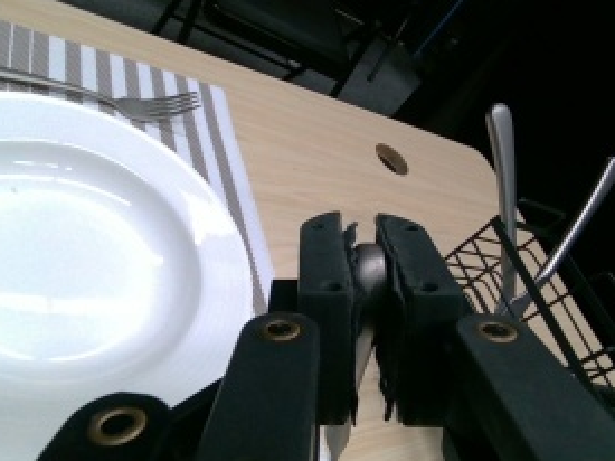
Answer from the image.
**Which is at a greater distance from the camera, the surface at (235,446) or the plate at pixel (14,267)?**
The plate at pixel (14,267).

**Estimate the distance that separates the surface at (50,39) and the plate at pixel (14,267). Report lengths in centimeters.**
About 21.6 cm.

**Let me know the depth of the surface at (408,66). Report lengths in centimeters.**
About 266.0 cm.

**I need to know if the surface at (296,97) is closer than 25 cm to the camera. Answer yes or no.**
No.

